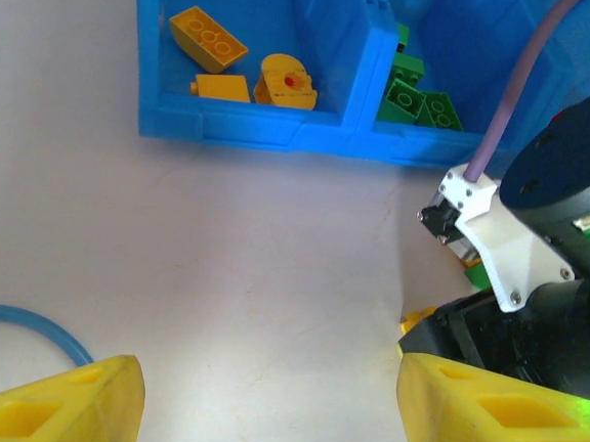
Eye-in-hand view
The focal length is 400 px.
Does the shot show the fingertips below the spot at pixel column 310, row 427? nope
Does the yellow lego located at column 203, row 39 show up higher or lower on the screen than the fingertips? higher
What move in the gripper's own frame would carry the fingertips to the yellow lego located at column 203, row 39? 54 millimeters left; 67 millimeters up; 297 millimeters forward
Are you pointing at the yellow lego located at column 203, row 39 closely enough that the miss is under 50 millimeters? nope
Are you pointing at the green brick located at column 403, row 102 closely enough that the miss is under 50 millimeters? nope
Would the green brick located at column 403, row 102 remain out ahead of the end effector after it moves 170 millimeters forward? yep
